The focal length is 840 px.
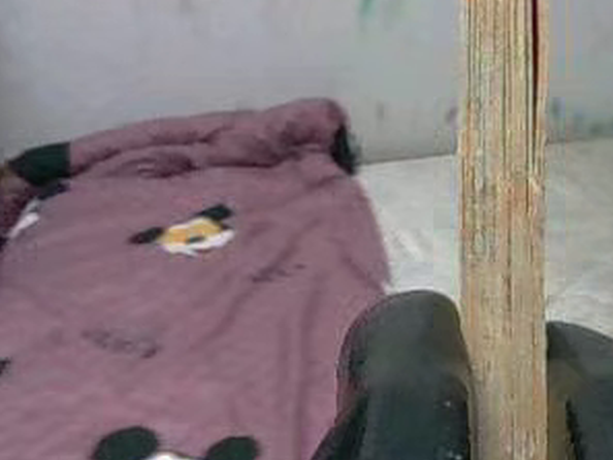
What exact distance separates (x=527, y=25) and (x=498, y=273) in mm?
26

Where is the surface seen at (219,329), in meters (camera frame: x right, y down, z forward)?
(-0.087, 0.103, 0.882)

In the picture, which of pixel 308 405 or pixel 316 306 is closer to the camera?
pixel 308 405

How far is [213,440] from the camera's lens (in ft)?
2.335

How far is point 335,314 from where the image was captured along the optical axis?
34.41 inches

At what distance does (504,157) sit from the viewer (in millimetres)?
86

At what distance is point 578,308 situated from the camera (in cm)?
88.2

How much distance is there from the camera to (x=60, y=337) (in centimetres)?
90.8

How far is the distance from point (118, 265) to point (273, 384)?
0.347 m

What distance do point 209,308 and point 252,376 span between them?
0.154 metres

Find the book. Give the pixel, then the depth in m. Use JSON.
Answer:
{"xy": [506, 110], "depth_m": 0.087}

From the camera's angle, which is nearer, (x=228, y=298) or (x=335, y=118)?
(x=228, y=298)

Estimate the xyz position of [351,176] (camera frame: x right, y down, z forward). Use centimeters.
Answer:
(7.0, -8.0, 128.0)

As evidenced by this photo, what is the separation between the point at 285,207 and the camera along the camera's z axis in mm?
1164

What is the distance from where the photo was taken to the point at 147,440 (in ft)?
2.381

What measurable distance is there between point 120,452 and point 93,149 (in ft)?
2.278

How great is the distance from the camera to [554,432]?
0.075 meters

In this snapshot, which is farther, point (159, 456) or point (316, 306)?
point (316, 306)
